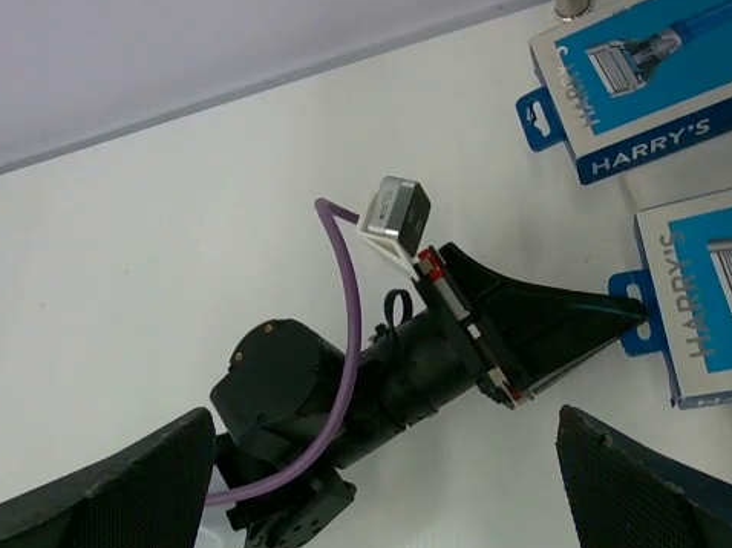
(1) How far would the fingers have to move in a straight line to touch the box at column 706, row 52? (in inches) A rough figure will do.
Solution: Around 14 in.
